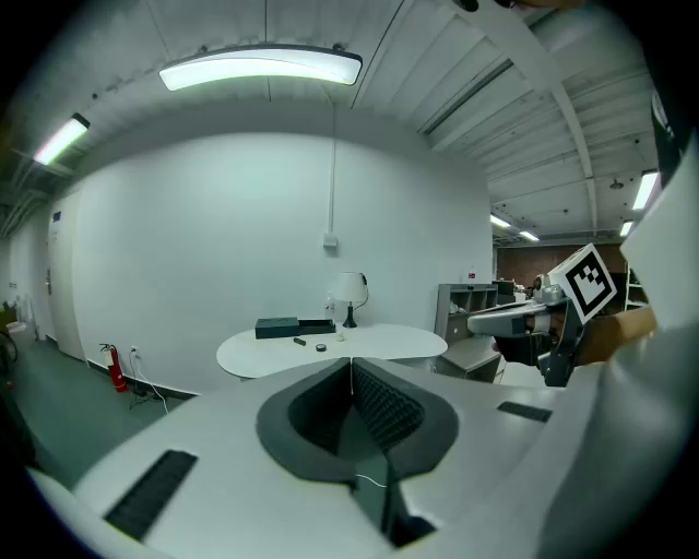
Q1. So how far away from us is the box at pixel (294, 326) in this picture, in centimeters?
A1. 86.4 cm

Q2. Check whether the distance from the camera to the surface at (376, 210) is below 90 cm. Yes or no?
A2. no

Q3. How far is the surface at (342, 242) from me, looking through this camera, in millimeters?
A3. 1137 mm

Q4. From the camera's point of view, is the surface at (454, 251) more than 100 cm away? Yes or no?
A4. yes

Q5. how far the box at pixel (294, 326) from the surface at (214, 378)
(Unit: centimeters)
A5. 88.4 cm

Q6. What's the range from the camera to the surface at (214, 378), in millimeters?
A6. 940 mm

